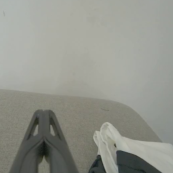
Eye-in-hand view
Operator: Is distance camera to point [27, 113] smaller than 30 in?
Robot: yes
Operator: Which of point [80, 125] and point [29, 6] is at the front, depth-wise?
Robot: The nearer one is point [80, 125].
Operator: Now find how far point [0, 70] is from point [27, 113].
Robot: Best guess: 11.2 in.
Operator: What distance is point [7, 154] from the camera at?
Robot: It's about 8.9 in away.
